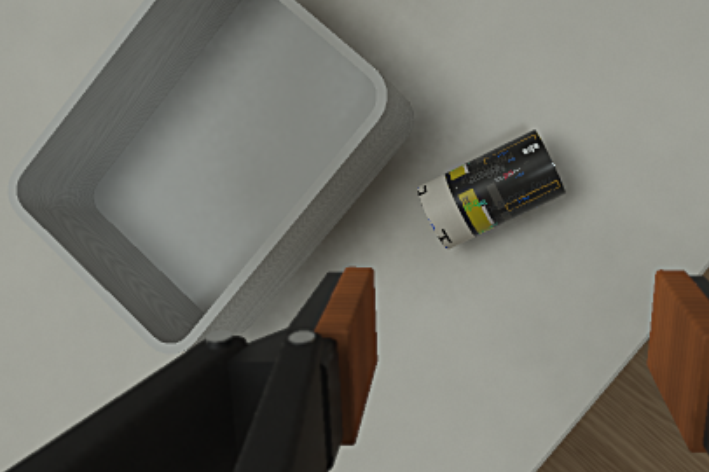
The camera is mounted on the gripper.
Q: how much further does the gripper need to advance to be level with the battery
[millimeters] No need to be exact. Just the number.
A: 144
Q: How far do I need to slide sideways to line up with the battery in millimeters? No need to be exact. Just the number. Use signs: + is left.
A: +1
